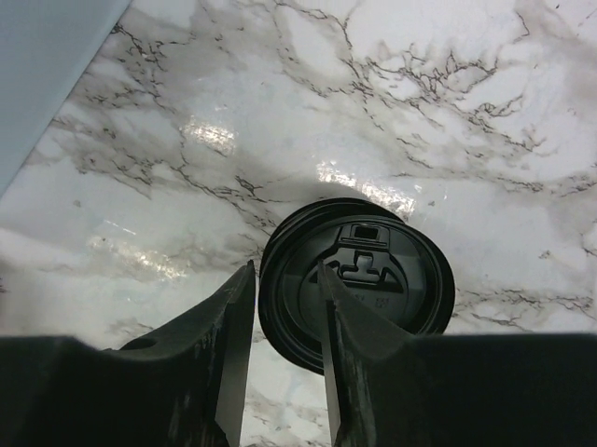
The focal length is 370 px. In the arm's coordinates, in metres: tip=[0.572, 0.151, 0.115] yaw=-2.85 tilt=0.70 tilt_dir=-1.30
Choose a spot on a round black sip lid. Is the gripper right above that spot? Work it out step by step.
Round black sip lid: at (390, 265)
Spot straight below the gripper: (287, 249)
Offset right in the picture ≈ 0.054 m
Offset up in the picture ≈ -0.009 m
Picture right, in the arm's axes = (cos(yaw), sin(yaw)) = (cos(-2.85), sin(-2.85)) = (-0.958, -0.287)
Picture up, in the arm's axes = (-sin(yaw), cos(yaw)) = (0.287, -0.958)
Move = offset right * picture right + offset up * picture up = 0.054 * (-0.958, -0.287) + (-0.009) * (0.287, -0.958) = (-0.054, -0.007) m
Goal = tip + move = (0.572, 0.151) + (-0.054, -0.007) = (0.518, 0.144) m
Distance to move = sqrt((-0.054)^2 + (-0.007)^2) = 0.054 m
Lined up (within 0.02 m)? 0.054 >= 0.02, so no
